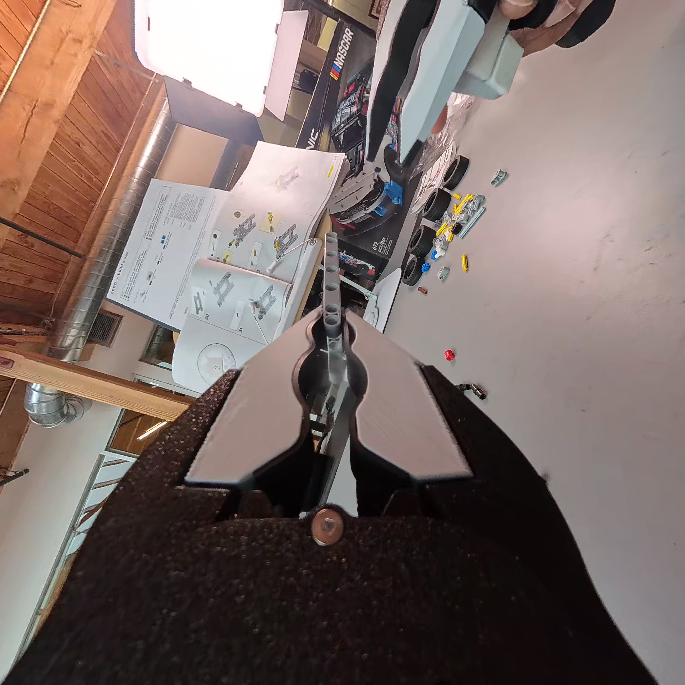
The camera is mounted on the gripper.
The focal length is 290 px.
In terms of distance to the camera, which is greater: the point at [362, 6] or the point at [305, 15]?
The point at [362, 6]

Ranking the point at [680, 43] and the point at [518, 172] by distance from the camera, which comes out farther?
The point at [518, 172]

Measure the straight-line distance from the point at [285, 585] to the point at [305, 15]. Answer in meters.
0.823 metres

